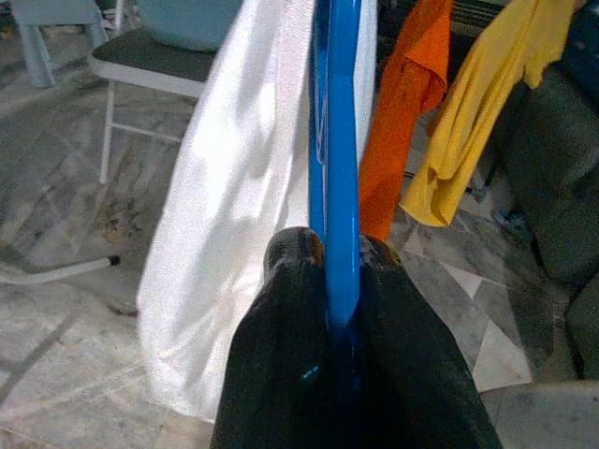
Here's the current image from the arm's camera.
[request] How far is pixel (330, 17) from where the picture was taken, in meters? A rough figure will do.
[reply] 0.09
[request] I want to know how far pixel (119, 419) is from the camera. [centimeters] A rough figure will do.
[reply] 76
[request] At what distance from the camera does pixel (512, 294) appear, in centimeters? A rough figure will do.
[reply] 116
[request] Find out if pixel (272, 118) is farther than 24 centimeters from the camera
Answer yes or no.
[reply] No.
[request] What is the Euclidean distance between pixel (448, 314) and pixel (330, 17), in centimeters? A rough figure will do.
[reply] 110
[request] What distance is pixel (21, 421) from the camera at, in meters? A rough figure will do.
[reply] 0.74
